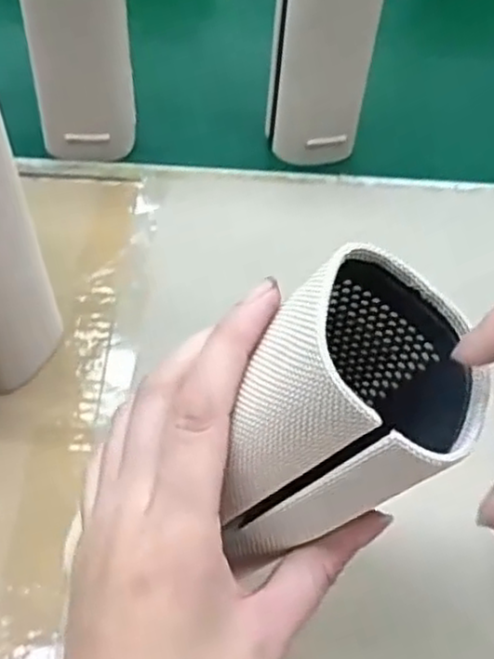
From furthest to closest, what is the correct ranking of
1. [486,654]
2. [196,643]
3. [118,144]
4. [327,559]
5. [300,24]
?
[118,144]
[300,24]
[486,654]
[327,559]
[196,643]

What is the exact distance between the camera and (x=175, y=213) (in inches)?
19.48

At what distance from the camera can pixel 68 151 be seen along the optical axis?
52.4 centimetres

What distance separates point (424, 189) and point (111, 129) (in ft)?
0.759

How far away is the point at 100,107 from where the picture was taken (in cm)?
50.3

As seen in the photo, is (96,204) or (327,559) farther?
(96,204)

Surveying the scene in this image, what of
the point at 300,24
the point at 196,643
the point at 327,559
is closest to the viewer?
the point at 196,643

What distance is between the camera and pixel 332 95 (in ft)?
1.672

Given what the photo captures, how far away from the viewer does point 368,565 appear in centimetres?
37.9

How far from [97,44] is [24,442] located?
26.2cm

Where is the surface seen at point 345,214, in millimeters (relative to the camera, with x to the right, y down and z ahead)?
(70, -82, 505)

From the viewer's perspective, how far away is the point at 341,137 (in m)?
0.533

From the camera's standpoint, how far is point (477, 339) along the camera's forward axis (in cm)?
19.3

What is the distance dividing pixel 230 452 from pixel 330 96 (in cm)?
36.8

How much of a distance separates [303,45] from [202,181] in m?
0.117

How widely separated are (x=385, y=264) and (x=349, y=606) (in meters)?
0.228

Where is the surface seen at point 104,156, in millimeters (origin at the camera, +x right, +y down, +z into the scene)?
(-104, -126, 526)

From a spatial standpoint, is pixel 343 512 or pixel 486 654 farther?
pixel 486 654

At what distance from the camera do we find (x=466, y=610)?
0.359m

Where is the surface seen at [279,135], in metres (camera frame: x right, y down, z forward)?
(0.025, -0.148, 0.541)

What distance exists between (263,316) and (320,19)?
317mm

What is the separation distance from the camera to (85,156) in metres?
0.525
